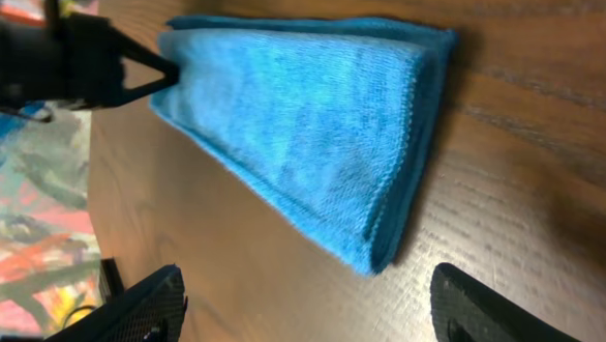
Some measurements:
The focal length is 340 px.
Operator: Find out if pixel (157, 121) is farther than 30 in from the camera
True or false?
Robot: false
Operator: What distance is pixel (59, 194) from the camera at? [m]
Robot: Roughly 1.100 m.
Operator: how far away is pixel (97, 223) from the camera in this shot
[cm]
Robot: Somewhere near 76.7 cm.
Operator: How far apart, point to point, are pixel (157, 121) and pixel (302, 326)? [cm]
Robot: About 30.8 cm apart.
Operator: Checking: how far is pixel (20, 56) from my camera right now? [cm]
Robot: Depth: 22.9 cm.
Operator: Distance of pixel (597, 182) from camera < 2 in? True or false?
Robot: false
